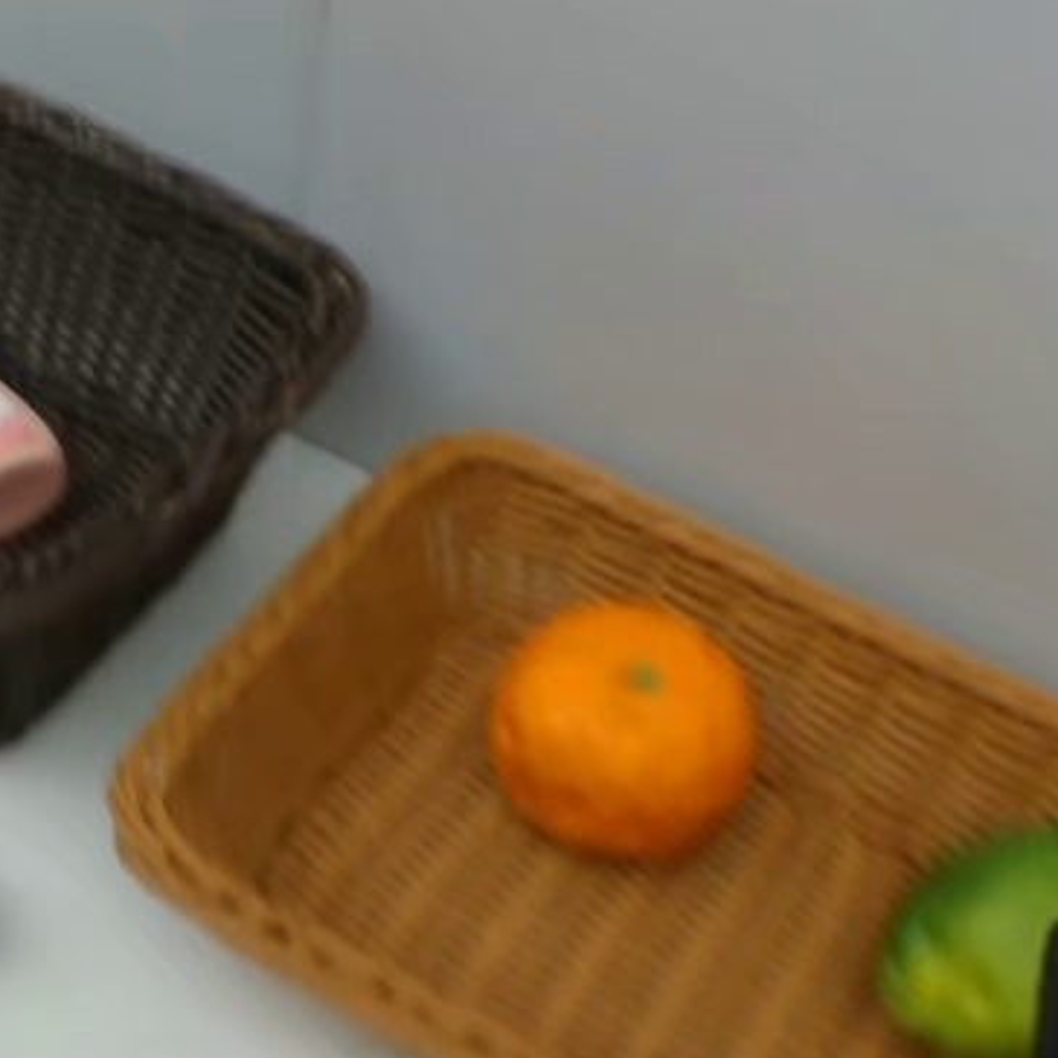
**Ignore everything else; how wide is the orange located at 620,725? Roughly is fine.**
Close to 7 centimetres.

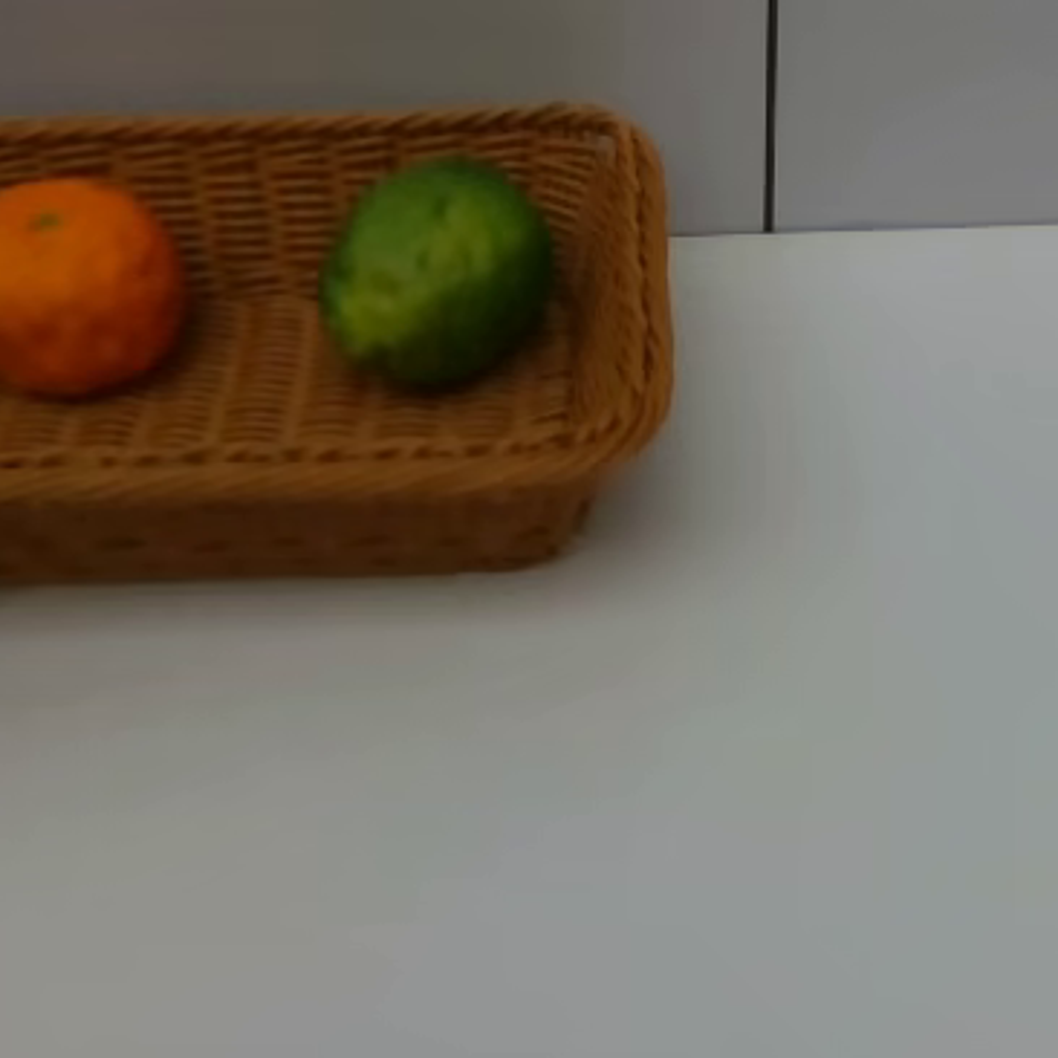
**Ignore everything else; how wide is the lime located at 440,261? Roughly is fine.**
Close to 7 centimetres.

